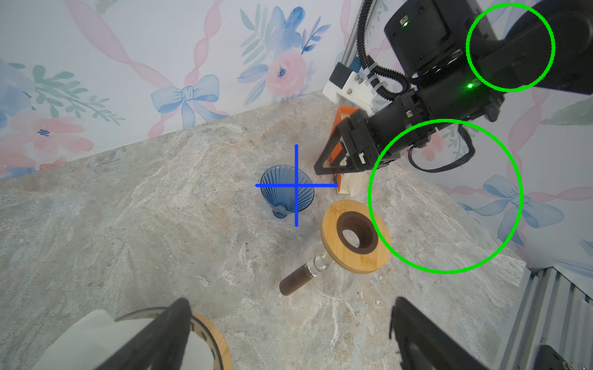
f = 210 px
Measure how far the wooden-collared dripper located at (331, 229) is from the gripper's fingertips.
~19.5 centimetres.
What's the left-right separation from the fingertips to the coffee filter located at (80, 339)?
13.3 centimetres left.
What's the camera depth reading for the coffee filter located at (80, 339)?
~13.1 centimetres.
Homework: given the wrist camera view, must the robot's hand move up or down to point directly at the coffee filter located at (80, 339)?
Down.
